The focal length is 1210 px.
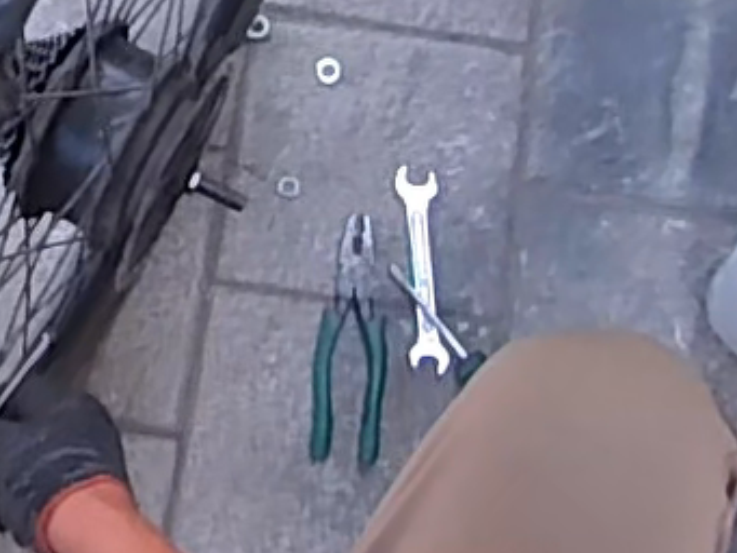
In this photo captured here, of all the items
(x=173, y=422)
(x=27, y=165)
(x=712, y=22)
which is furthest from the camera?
(x=712, y=22)

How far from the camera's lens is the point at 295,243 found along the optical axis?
102.5 centimetres

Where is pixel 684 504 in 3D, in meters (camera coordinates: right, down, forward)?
(0.132, 0.096, 0.520)

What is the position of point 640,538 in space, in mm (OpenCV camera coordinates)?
(113, 110, 516)

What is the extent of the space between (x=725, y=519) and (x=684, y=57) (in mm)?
648

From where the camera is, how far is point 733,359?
1017mm

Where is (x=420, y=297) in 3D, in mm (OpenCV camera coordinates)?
(43, 17, 1017)

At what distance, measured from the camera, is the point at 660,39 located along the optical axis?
3.583ft

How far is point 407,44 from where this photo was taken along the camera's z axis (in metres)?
1.069

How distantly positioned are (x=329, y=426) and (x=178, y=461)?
12.6cm

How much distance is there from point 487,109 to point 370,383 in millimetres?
263

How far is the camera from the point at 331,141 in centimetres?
104.4

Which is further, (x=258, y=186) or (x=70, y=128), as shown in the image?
(x=258, y=186)

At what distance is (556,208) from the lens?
105.7cm

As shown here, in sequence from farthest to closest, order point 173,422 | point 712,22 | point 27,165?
point 712,22 > point 173,422 > point 27,165

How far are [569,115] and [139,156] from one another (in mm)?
511

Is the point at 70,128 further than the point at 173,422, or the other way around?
the point at 173,422

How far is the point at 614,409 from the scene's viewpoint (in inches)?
20.56

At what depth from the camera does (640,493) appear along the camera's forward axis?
520 mm

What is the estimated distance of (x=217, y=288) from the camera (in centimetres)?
101.7

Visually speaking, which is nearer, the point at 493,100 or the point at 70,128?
the point at 70,128

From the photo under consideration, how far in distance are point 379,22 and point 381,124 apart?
3.75 inches

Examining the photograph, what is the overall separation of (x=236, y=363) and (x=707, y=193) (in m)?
0.430
